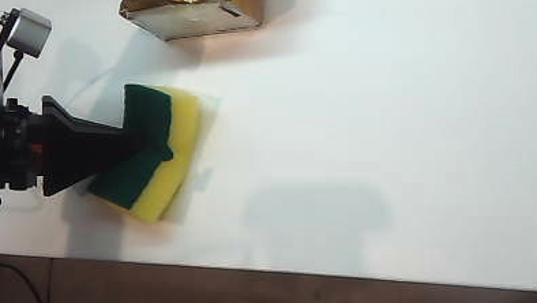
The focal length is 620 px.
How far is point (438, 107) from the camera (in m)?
0.376
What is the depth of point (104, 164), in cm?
47.2
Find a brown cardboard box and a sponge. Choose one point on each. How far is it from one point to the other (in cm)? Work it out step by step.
Brown cardboard box: at (221, 8), depth ≈ 43.3 cm
Sponge: at (142, 183), depth ≈ 47.0 cm
Offset across the image ≈ 14.1 cm
Depth offset = 47.0 - 43.3 = 3.7 cm
Distance = √(offset across the image² + depth offset²) = √(14.1² + 3.7²) = 14.6 cm
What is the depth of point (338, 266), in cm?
39.0
